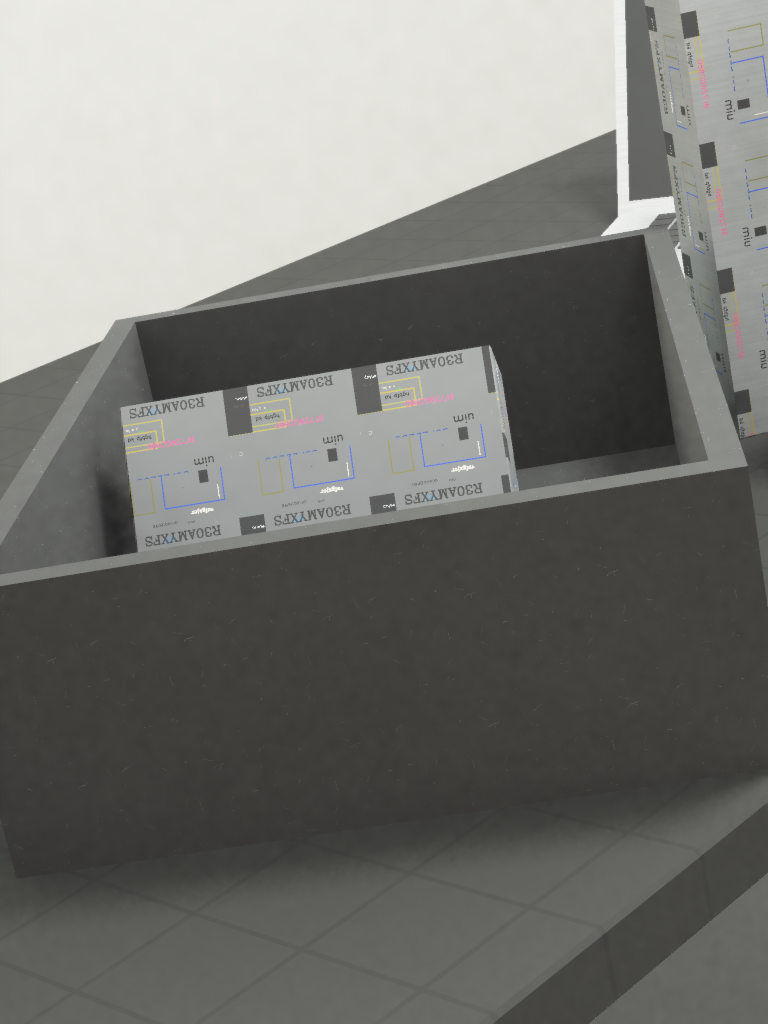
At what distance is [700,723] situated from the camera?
2.680ft

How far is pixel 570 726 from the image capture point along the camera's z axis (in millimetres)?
820

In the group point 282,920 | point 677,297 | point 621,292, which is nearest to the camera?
point 282,920

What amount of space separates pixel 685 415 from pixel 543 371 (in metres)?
0.223

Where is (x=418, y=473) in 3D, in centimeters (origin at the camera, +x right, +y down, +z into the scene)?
(1.6, -1.8, 100.1)

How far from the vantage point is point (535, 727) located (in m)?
0.821

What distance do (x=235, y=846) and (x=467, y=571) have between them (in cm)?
14.5

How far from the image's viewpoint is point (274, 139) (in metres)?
3.945

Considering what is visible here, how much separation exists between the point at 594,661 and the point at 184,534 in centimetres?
26.7

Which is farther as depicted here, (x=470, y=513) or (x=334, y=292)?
(x=334, y=292)

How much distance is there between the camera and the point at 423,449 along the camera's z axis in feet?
3.289

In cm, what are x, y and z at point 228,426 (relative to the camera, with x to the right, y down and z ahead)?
(-7.2, -4.0, 101.6)

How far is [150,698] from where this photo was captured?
0.824 meters

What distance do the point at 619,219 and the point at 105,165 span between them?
2134mm

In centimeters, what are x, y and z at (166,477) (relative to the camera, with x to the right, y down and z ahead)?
(-10.1, -1.6, 101.6)

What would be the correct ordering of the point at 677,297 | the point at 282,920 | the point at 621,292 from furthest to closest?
the point at 621,292 → the point at 677,297 → the point at 282,920

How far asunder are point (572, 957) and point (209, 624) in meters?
0.186

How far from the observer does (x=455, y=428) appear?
3.287 ft

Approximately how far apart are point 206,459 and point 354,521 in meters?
0.223

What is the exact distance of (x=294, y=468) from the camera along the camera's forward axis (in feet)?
3.310

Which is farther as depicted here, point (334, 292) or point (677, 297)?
point (334, 292)

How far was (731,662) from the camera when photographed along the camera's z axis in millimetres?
808

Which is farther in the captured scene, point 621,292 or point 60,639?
point 621,292
